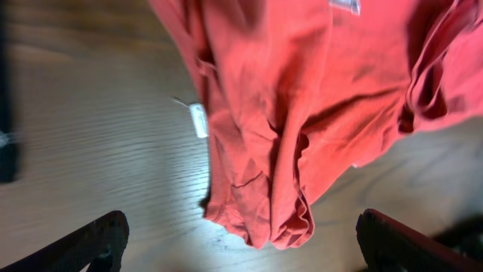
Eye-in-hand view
### Determine whether the red cloth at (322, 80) is positioned to the right of the gripper in the frame.
Yes

### Would the red cloth remain out ahead of the end effector after it moves 0.3 meters forward?
No

### Along the hand's up/down axis, how far is the red cloth from the gripper's pointing line? A rough figure will do.
Up by 0.02 meters

